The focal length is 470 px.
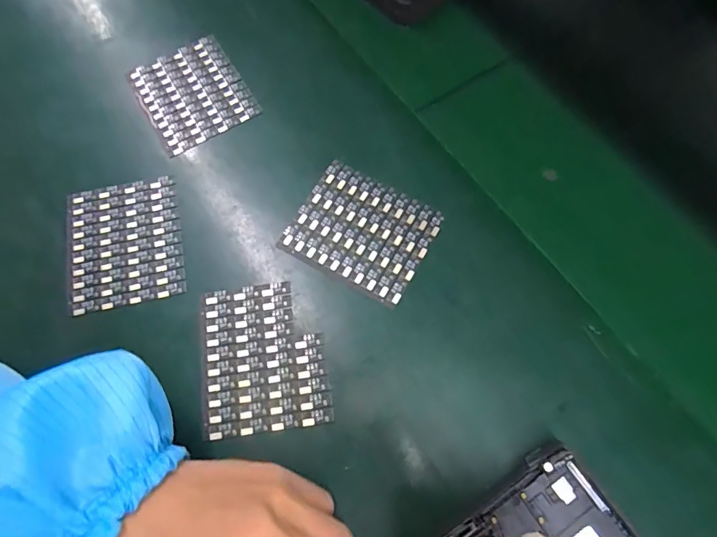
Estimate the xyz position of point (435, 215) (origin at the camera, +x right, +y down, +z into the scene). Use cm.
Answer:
(5.8, -4.0, 34.8)

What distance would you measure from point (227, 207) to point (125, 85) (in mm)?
150

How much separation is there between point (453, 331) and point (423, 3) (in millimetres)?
289

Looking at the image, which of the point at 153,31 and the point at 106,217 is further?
the point at 153,31

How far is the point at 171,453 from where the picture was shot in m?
0.229

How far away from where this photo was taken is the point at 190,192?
357 millimetres

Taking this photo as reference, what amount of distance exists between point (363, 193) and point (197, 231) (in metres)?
0.127

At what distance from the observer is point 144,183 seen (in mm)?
356

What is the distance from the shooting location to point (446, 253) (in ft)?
1.109

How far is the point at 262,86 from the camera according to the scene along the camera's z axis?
38.1 centimetres

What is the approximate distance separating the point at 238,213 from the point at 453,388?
0.199 meters

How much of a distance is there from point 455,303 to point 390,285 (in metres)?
0.047

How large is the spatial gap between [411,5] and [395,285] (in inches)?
9.94

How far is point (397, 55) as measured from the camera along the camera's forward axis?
397 millimetres

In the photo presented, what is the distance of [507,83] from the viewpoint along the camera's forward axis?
0.414 metres

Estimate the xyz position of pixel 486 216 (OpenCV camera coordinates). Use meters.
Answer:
(0.095, -0.039, 0.346)

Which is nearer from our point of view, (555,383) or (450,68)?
(555,383)

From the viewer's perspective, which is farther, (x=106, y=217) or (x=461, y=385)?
(x=106, y=217)

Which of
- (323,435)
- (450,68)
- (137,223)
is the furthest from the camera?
(450,68)

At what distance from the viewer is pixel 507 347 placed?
0.312 meters

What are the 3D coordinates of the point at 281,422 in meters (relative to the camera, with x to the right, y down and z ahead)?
(-0.049, 0.099, 0.300)

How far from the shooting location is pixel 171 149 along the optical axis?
0.369 metres

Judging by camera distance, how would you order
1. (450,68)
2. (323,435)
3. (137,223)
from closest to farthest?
(323,435)
(137,223)
(450,68)
